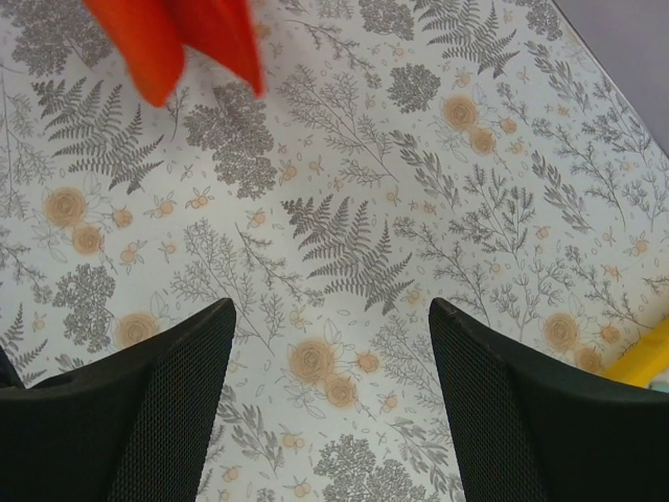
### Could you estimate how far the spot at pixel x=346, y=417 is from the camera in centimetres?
40

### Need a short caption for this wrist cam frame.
Gripper over botanical-print surface

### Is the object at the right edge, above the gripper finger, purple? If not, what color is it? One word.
Yellow

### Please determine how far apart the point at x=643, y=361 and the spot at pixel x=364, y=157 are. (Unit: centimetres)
34

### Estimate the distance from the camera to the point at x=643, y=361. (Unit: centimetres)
39

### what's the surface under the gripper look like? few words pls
Off-white with fern and flower print

